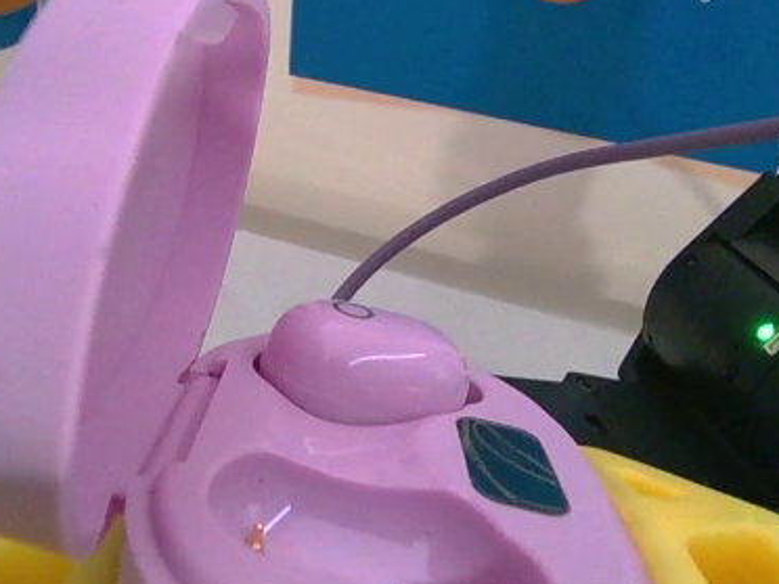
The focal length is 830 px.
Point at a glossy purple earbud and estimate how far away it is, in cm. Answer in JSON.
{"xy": [357, 363], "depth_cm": 7.7}
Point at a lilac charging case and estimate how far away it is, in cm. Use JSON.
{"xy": [436, 555], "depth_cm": 6.2}
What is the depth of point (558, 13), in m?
0.648
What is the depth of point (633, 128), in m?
0.660
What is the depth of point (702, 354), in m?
0.227
